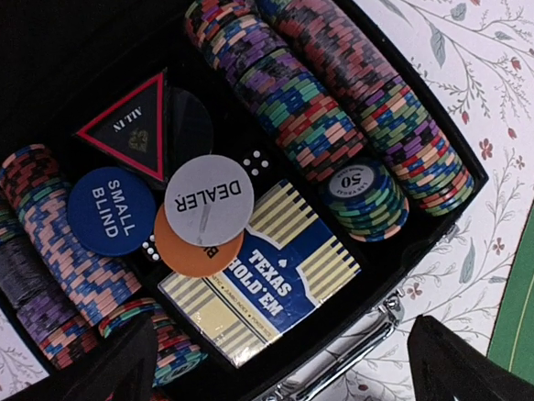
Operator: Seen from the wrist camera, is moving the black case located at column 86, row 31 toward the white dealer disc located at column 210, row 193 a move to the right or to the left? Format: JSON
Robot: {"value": "right"}
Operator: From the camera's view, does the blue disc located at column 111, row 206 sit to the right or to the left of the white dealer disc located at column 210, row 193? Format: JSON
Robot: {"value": "left"}
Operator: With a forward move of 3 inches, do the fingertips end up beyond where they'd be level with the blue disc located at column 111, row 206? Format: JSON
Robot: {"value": true}
